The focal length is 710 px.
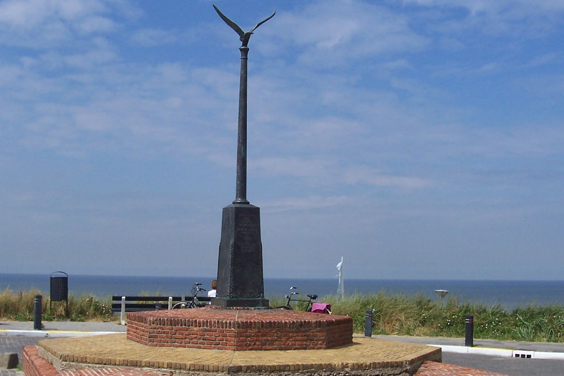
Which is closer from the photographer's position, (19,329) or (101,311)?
(19,329)

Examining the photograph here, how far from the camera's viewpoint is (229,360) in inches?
345

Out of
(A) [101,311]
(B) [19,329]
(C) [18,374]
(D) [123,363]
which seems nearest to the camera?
(D) [123,363]

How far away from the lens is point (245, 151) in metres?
11.8

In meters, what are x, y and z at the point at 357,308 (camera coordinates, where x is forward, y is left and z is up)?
(20.02, -2.15, -3.41)

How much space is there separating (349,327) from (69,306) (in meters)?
13.3

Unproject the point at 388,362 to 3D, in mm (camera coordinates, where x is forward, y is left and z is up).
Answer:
(9148, -1374, -2253)

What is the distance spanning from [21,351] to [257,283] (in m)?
5.78

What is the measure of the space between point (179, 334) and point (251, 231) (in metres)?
2.29

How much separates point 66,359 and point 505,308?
1497cm

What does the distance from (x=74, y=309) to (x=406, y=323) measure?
10.2 m

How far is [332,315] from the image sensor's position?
1126 cm

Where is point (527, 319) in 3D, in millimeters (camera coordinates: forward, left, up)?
(19297, -6696, -3598)

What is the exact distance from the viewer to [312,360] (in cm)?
898

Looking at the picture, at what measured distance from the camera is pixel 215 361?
8742 millimetres

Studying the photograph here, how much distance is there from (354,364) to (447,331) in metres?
11.1

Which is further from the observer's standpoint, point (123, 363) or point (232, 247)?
point (232, 247)

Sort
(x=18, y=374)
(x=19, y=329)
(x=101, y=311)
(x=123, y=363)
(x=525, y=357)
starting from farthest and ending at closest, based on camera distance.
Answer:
(x=101, y=311) → (x=19, y=329) → (x=525, y=357) → (x=18, y=374) → (x=123, y=363)

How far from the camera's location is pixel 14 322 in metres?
20.2

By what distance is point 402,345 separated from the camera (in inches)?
443

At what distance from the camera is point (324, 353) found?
9.73m

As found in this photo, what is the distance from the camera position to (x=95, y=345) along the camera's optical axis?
10289 mm

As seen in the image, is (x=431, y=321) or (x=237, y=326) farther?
(x=431, y=321)
